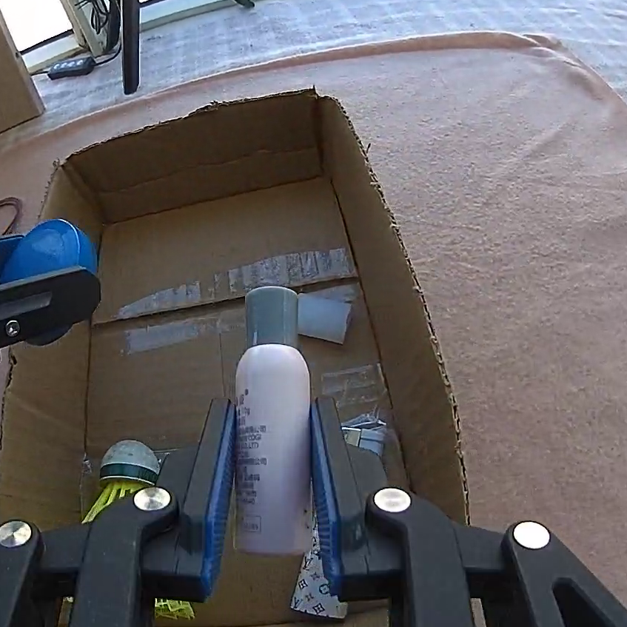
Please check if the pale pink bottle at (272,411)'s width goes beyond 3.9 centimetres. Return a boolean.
False
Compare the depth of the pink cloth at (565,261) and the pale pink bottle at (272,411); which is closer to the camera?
The pale pink bottle
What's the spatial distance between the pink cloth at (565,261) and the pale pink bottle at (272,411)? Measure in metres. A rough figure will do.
0.21 metres
